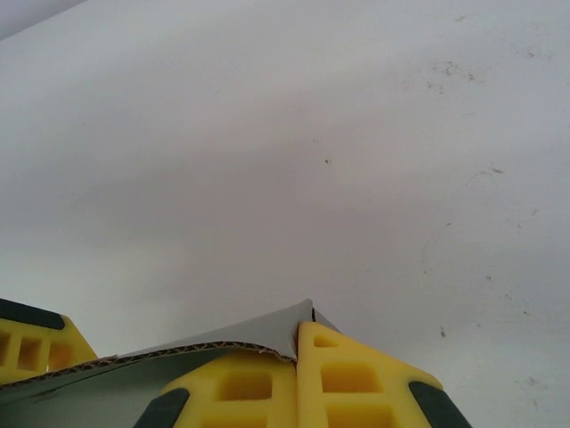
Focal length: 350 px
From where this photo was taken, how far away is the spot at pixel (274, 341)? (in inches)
3.3 inches
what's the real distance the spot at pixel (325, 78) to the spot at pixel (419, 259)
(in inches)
6.1 inches
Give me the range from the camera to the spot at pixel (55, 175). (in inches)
13.6 inches
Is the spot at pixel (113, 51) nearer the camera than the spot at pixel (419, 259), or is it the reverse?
the spot at pixel (419, 259)
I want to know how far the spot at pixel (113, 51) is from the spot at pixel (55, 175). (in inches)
6.0 inches
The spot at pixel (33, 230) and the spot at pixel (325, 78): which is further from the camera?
the spot at pixel (33, 230)
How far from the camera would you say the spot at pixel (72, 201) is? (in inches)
12.6 inches
